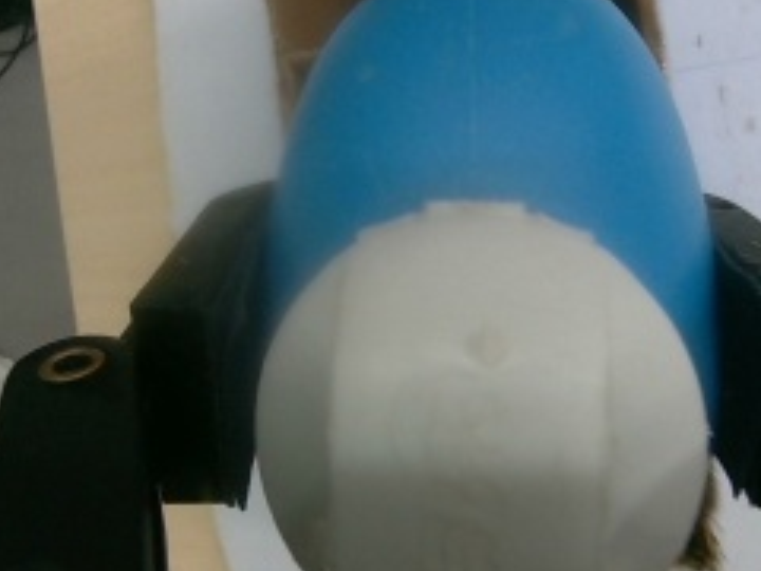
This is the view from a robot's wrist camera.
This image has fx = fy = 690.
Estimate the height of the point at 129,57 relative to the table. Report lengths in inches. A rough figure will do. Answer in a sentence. Measured up from the table, the point at 129,57 is at 0 inches.
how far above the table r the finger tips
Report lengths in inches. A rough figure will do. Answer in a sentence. The fingertips are 9 inches off the table.
